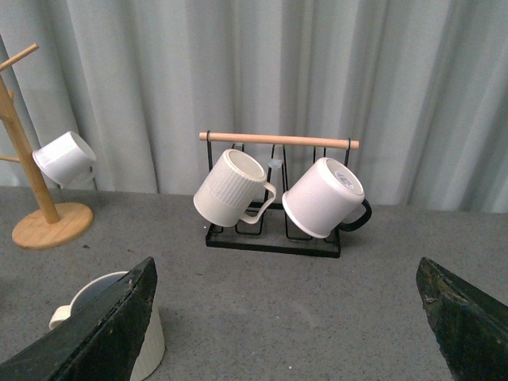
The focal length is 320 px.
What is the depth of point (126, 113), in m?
0.591
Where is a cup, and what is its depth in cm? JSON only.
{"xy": [223, 198], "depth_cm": 46.3}
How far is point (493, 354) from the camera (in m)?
0.071
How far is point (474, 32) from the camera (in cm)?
51.7
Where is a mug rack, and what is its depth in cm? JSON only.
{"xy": [274, 234], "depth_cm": 56.6}
